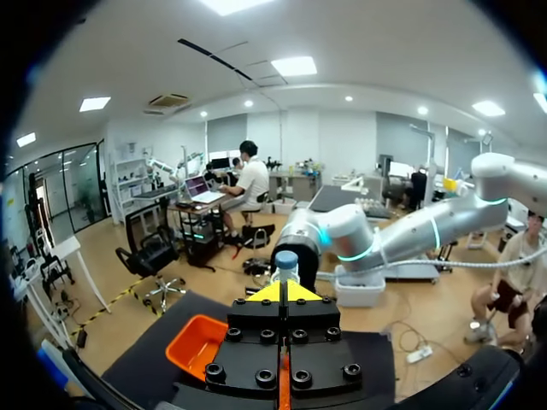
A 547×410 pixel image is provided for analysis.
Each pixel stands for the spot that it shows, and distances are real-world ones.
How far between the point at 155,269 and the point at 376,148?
5.155m

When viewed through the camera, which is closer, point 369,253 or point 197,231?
point 369,253

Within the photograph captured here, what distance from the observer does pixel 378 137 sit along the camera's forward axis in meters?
4.078

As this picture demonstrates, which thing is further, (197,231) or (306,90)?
(306,90)

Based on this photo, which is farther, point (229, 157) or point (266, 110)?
point (229, 157)

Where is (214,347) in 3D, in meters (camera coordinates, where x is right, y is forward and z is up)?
(-0.180, 0.359, -0.354)

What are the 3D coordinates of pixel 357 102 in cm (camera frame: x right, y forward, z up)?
(178.6, 345.1, 262.9)

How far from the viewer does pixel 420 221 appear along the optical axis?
303 millimetres

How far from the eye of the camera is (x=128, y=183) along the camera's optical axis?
124.21 inches

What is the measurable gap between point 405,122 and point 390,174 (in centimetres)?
167.8

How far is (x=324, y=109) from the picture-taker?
13.894 ft

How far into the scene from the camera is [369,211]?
1.387m

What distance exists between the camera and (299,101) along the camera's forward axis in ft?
12.297

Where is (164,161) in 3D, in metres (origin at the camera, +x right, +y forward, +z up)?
(-3.291, 4.151, 1.450)

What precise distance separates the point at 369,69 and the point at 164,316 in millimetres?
3351

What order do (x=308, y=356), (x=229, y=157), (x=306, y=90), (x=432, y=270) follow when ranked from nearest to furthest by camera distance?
(x=308, y=356) → (x=432, y=270) → (x=306, y=90) → (x=229, y=157)

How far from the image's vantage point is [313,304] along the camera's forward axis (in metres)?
0.085

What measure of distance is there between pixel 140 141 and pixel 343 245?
5.043 m

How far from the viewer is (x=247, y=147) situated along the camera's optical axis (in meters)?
2.225

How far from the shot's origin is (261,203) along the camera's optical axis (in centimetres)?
240.6

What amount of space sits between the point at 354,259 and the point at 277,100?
170.91 inches

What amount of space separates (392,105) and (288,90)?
2.440 meters

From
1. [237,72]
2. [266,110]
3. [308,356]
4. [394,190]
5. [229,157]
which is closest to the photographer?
[308,356]
